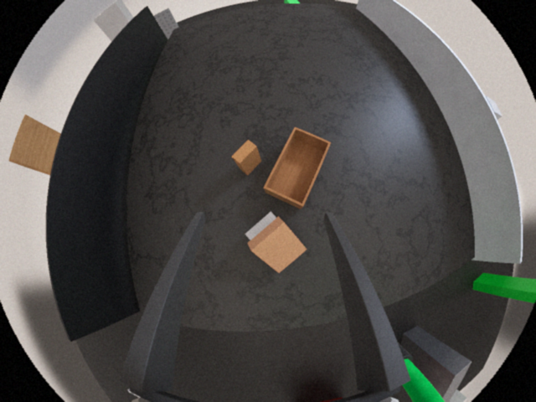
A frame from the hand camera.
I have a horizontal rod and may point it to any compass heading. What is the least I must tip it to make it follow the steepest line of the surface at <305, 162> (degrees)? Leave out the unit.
0
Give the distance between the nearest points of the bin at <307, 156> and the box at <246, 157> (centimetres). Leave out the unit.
4.2
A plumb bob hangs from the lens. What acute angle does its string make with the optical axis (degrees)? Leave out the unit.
10
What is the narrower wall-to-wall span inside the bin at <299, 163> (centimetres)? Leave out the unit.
7.5
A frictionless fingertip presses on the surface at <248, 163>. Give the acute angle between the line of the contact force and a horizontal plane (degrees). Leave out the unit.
0
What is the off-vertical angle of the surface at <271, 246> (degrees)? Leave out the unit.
51
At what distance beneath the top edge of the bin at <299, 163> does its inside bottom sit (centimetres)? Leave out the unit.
4.4
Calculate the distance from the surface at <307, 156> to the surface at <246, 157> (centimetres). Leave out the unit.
14.6
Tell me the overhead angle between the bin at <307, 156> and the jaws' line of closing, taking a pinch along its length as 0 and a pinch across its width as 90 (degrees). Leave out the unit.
64
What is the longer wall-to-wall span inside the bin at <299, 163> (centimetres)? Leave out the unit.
14.1
